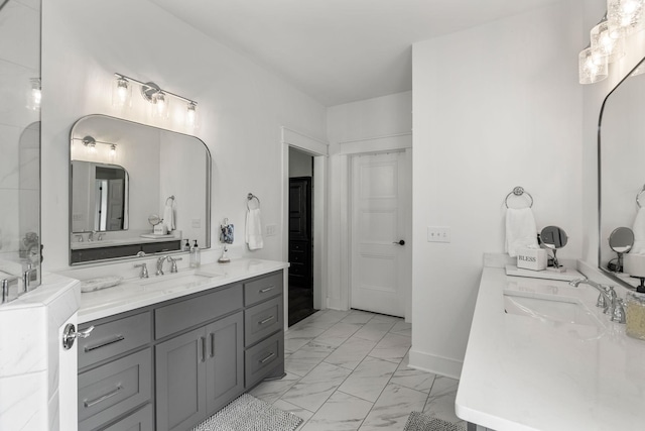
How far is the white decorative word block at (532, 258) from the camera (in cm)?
190.7
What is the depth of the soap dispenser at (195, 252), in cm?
216.8
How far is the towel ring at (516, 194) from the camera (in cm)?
210.7
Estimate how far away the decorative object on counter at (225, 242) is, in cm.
241.6
